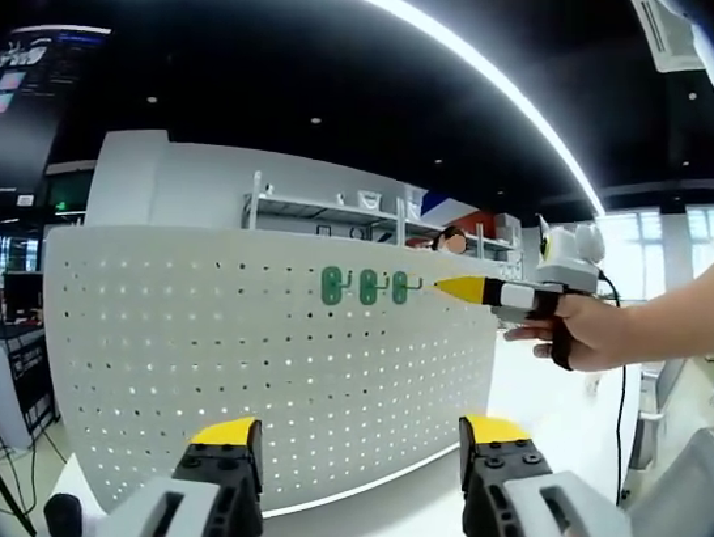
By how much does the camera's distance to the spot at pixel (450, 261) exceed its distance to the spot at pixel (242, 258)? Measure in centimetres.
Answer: 16.2 cm.
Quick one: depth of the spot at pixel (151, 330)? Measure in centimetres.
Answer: 21.3 cm.
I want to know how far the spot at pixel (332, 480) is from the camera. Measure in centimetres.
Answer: 30.3 cm.
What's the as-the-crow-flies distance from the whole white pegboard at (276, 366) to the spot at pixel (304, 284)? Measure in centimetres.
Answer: 9.5 cm.
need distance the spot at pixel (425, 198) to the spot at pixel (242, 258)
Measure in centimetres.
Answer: 415.3 cm.
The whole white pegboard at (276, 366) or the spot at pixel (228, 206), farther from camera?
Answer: The spot at pixel (228, 206).
